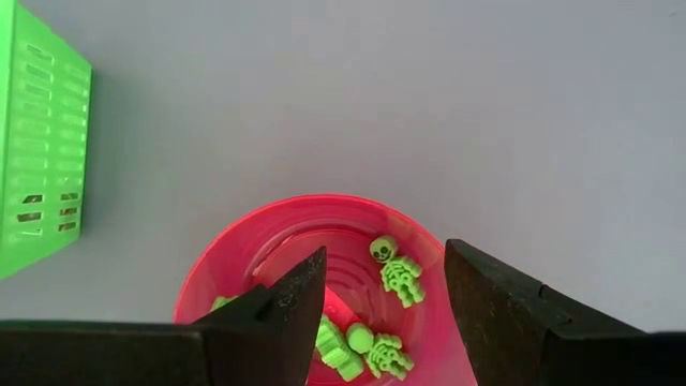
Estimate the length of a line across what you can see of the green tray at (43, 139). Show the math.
True size: about 9.2 cm
Edges: (46, 26), (46, 256)
Size in pixels = 256 - 26 = 230 px
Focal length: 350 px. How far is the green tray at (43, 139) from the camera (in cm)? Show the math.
Depth = focal length * true size / size in pixels = 350 * 9.2 / 230 = 14.0 cm
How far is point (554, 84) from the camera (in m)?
0.18
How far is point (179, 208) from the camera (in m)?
0.17
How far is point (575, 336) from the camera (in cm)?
5.3
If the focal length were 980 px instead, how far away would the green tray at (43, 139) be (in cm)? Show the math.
Depth = focal length * true size / size in pixels = 980 * 9.2 / 230 = 39.2 cm
